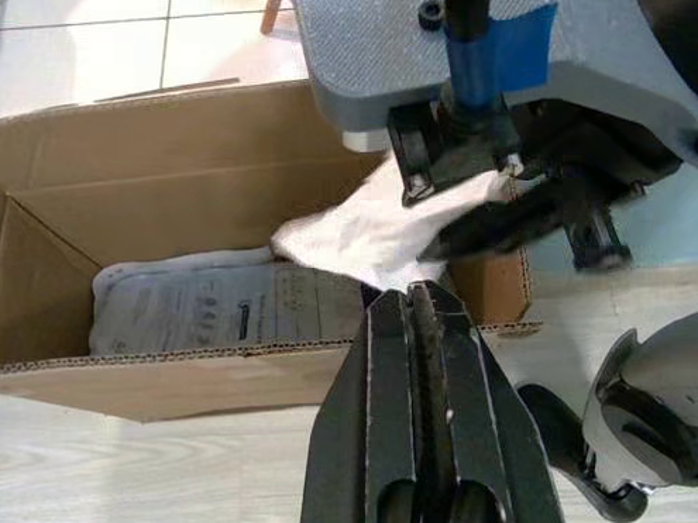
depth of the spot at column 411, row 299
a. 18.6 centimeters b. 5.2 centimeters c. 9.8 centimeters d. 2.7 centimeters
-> c.
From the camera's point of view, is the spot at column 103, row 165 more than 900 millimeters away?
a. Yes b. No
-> b.
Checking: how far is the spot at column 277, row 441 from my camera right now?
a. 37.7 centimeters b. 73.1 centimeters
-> b.
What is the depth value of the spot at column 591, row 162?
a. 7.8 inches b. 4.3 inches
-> a.
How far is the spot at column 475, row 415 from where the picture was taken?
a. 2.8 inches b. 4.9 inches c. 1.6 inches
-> a.
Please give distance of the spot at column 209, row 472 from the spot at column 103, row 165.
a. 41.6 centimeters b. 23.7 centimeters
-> a.
